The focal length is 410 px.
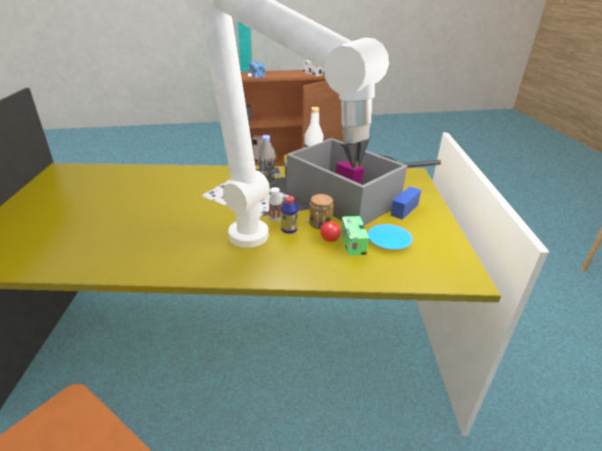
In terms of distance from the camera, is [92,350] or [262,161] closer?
[262,161]

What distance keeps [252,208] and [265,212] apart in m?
0.247

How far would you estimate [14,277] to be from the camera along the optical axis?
1.219m

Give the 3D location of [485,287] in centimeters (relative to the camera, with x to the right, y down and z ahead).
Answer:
(54.2, 18.4, 125.6)

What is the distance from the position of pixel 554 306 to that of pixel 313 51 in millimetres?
1980

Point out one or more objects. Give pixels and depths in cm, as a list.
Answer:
- block (348, 172): 164.9 cm
- bottle (289, 216): 142.3 cm
- plate (390, 236): 146.1 cm

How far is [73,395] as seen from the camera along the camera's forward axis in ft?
3.805

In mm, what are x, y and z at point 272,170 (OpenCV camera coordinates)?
(-121, -234, 1741)

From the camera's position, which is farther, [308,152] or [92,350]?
[92,350]

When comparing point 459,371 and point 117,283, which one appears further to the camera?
point 459,371

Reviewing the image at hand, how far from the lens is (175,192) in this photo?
169.7 centimetres

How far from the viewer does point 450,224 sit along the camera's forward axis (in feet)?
5.078

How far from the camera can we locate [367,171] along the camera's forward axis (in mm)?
1696

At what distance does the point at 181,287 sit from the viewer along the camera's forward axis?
121.3 cm

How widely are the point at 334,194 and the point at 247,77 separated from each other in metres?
1.386

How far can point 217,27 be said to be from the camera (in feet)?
3.536

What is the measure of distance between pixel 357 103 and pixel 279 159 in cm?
202.1

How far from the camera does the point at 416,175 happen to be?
6.176 feet
